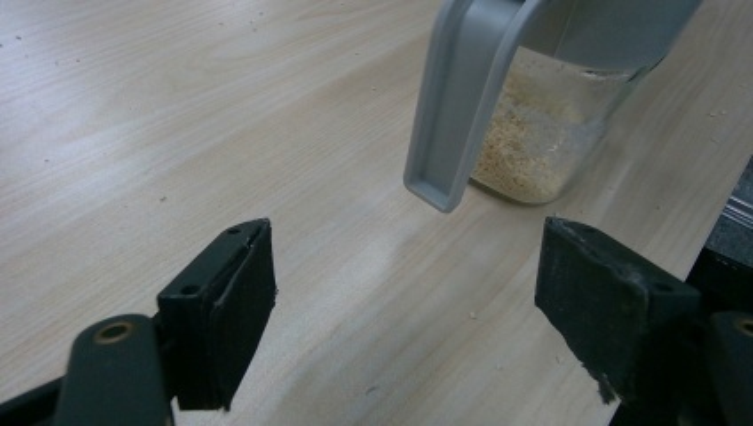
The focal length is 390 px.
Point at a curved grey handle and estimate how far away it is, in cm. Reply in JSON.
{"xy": [480, 25], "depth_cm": 9.9}
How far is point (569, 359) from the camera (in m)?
0.132
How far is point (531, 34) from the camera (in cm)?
11.1
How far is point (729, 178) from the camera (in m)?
0.190
